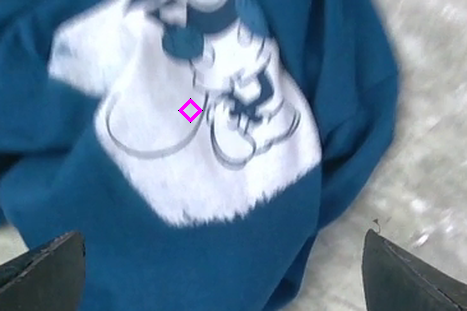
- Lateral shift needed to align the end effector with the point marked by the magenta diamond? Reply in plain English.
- Around 1.7 cm to the left.
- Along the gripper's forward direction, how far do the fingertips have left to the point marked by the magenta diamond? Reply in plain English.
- Estimated 9.2 cm.
